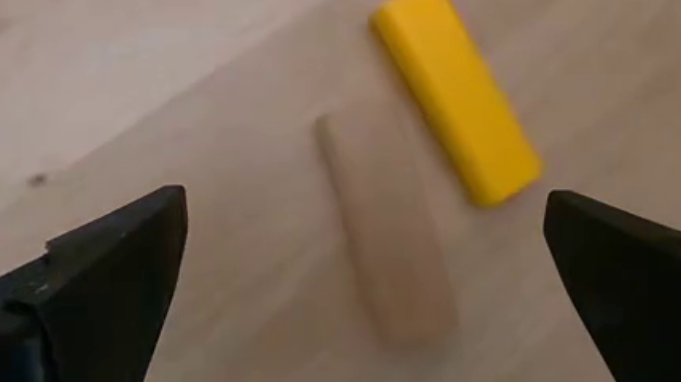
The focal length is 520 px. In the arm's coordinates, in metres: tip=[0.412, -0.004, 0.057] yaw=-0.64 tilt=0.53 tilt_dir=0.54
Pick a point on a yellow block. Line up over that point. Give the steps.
Yellow block: at (459, 89)
Going straight down, the gripper lands at: (310, 210)
Error right in the image ≈ 0.046 m
Error up in the image ≈ 0.039 m
Image right, in the arm's axes = (cos(yaw), sin(yaw)) = (cos(-0.64), sin(-0.64)) = (0.802, -0.597)
Image up, in the arm's axes = (-sin(yaw), cos(yaw)) = (0.597, 0.802)
Move = error right × image right + error up × image up = 0.046 × (0.802, -0.597) + 0.039 × (0.597, 0.802) = (0.060, 0.004) m
Target = tip + move = (0.412, -0.004) + (0.060, 0.004) = (0.472, 0.000) m
Length of the move = √(0.060² + 0.004²) = 0.060 m
Lined up to begin with (within 0.02 m)? 0.060 ≥ 0.02, so no
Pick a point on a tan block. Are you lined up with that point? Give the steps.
Tan block: at (387, 231)
Going straight down, the gripper lands at: (310, 210)
Error right in the image ≈ 0.026 m
Error up in the image ≈ -0.008 m
Image right, in the arm's axes = (cos(yaw), sin(yaw)) = (cos(-0.64), sin(-0.64)) = (0.802, -0.597)
Image up, in the arm's axes = (-sin(yaw), cos(yaw)) = (0.597, 0.802)
Move = error right × image right + error up × image up = 0.026 × (0.802, -0.597) + (-0.008) × (0.597, 0.802) = (0.016, -0.022) m
Target = tip + move = (0.412, -0.004) + (0.016, -0.022) = (0.428, -0.026) m
Length of the move = √(0.016² + (-0.022)²) = 0.027 m
Lined up (within 0.02 m)? 0.027 ≥ 0.02, so no
